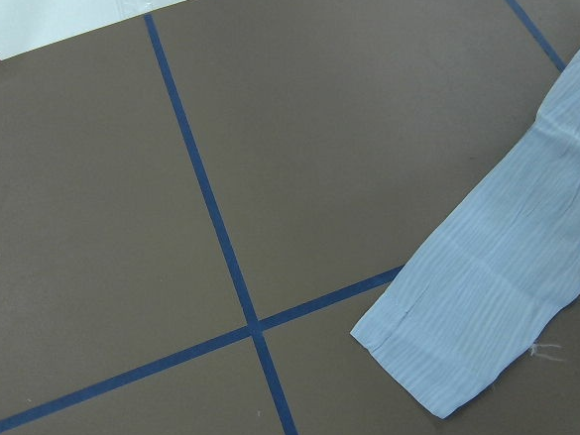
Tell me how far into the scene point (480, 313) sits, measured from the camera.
40.4 cm from the camera.
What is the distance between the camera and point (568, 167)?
Roughly 45.3 cm.
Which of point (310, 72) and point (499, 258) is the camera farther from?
The more distant is point (310, 72).
